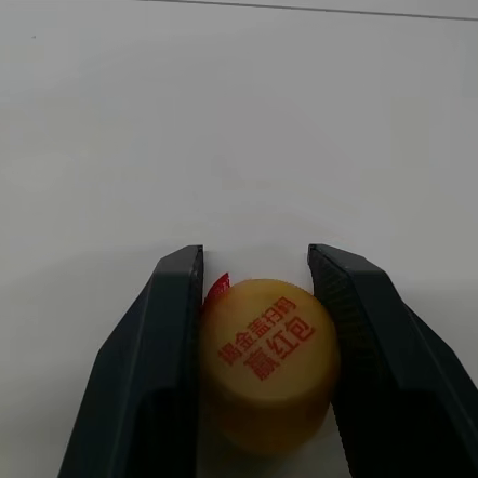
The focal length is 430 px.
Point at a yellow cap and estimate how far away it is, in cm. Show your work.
Location: (268, 340)
Edges: (270, 280), (270, 453)
Span in the image = 453 - 280 = 173 px
Actual span ≈ 3.2 cm
Depth = focal length · actual span / span in the image = 430 · 3.2 / 173 = 8.0 cm
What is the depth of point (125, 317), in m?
0.07
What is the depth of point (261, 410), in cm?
7.5
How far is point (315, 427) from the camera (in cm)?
7.7
